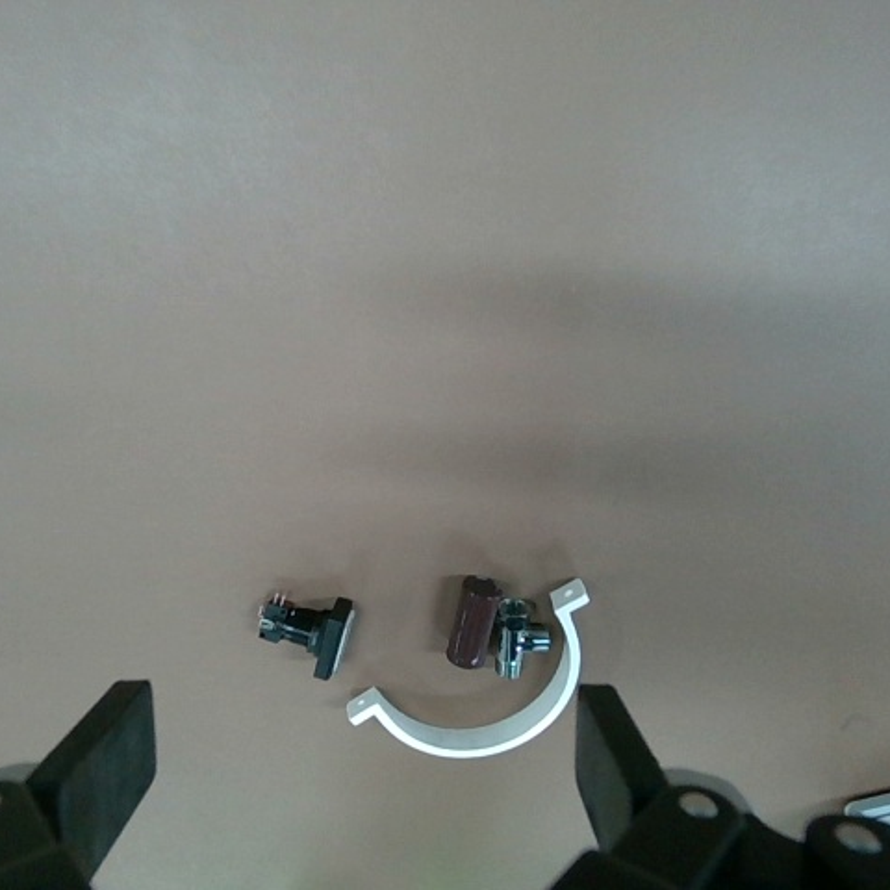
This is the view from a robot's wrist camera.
(1) In the wrist view, how should the gripper be shifted to sit in line with the white curved clamp, in m? Just the number. Use signs: + is right and up.
Solution: [0.070, -0.193]
(2) Tell me how much farther the gripper must advance to line up with the white curved clamp. Report lengths in m. Just the number.
Solution: 0.372
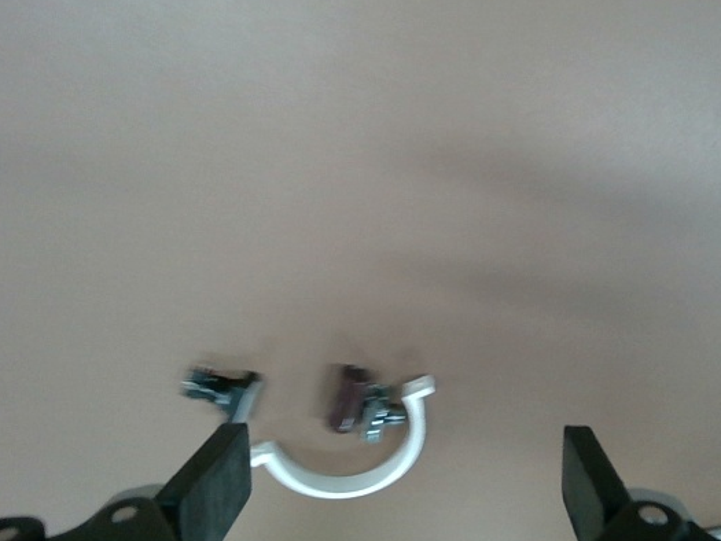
(3) In the wrist view, how should the gripper be shifted to sit in line with the white curved clamp, in m? Just the number. Count right and up as positive.
Solution: [-0.116, -0.210]
(4) Tell me how much farther the gripper must advance to line up with the white curved clamp. Report lengths in m. Just the number.
Solution: 0.366
